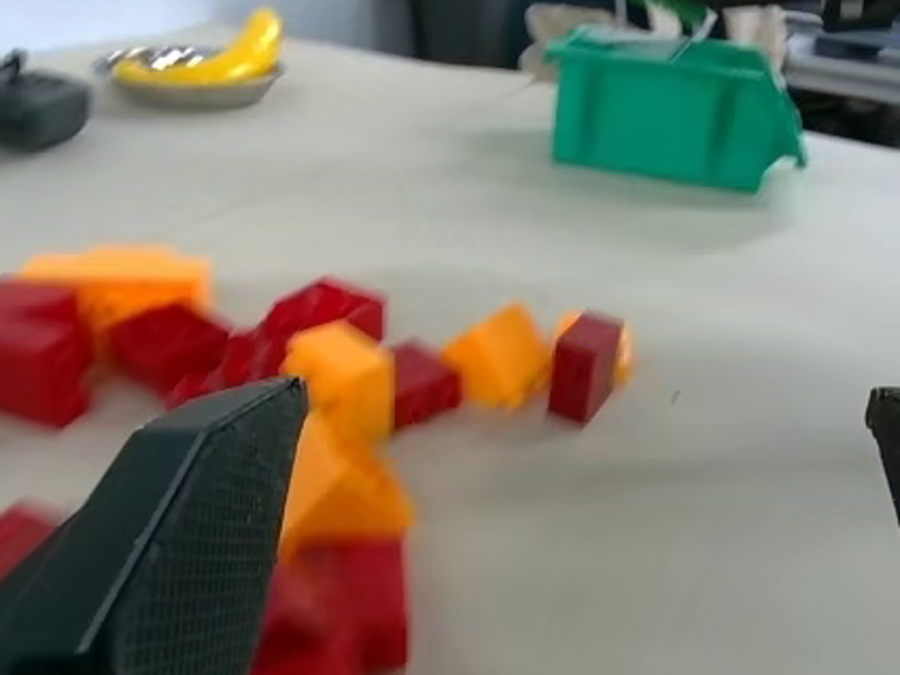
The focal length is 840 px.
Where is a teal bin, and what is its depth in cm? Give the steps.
Pixel: (697, 113)
Edge pixels: (559, 88), (800, 128)
Size in the image = √((800 - 559)² + (128 - 88)²) = 244 px
Actual size ≈ 16.3 cm
Depth = focal length · actual size / size in the image = 840 · 16.3 / 244 = 56.1 cm
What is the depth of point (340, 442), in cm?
24.7
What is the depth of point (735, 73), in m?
0.53
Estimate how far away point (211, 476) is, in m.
0.07
